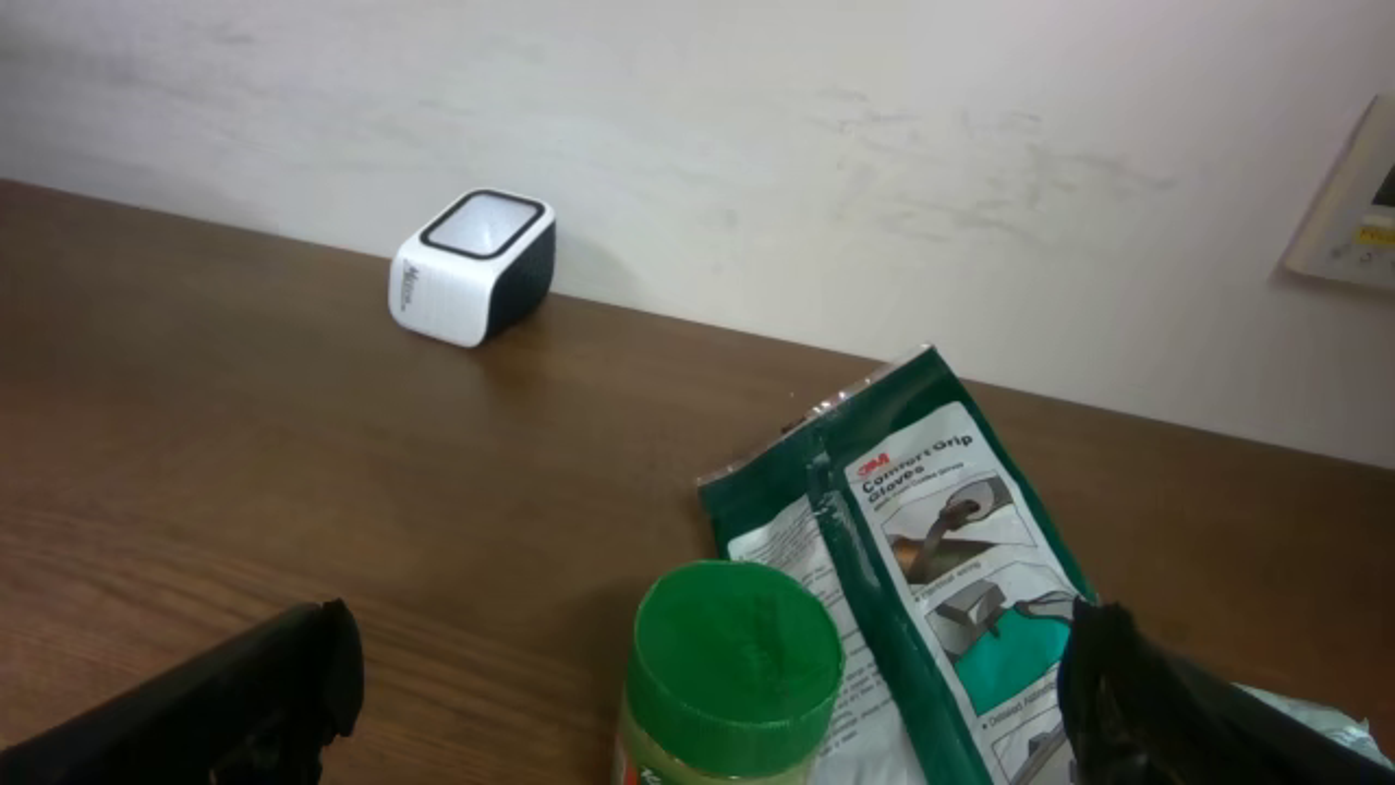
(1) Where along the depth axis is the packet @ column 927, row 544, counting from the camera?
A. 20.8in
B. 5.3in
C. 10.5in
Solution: C
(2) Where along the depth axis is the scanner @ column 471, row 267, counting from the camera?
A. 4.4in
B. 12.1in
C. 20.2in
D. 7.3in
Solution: C
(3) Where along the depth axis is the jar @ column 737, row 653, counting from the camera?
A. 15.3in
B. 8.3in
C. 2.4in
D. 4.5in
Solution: B
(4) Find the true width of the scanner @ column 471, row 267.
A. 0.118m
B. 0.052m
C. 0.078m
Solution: A
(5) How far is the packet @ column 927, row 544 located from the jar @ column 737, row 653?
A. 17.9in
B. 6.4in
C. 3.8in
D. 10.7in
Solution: C
